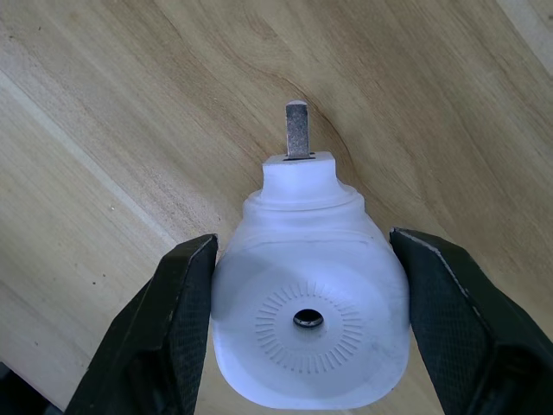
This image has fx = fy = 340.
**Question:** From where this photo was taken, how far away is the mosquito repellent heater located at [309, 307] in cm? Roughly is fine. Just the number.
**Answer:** 9

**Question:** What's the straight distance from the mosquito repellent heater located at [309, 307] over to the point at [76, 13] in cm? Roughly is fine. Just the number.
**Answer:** 12

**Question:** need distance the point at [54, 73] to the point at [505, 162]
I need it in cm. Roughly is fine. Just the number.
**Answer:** 16

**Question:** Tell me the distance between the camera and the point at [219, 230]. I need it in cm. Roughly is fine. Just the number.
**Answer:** 13

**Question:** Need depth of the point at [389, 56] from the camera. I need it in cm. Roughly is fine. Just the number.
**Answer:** 11

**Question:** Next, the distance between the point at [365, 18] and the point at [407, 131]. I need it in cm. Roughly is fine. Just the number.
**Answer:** 4

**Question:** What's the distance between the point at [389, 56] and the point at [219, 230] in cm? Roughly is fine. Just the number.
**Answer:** 8

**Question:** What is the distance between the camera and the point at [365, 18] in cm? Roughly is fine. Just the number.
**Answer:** 11

